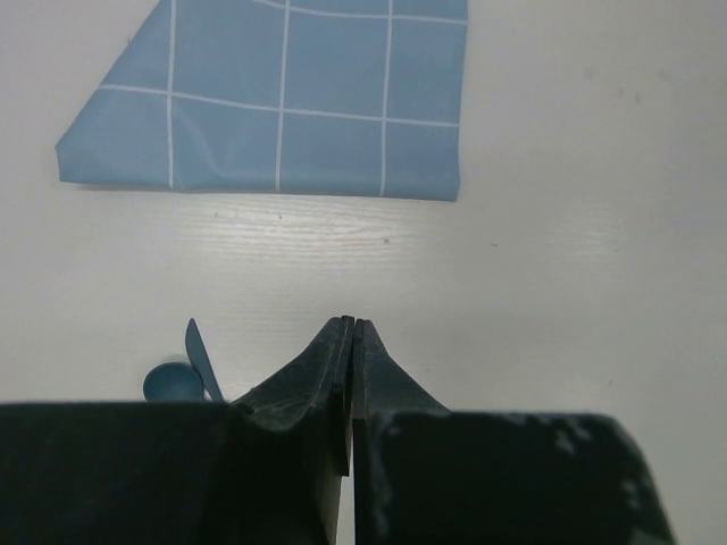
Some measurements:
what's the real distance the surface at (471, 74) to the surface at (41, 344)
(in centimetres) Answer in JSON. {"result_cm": 41.7}
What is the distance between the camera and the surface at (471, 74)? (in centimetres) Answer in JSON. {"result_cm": 37.2}
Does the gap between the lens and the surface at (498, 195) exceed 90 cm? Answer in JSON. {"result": false}
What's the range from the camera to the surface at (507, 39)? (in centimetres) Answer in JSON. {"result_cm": 37.3}
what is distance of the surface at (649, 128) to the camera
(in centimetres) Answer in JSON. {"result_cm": 37.9}
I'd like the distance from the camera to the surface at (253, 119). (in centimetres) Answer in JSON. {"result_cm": 34.5}
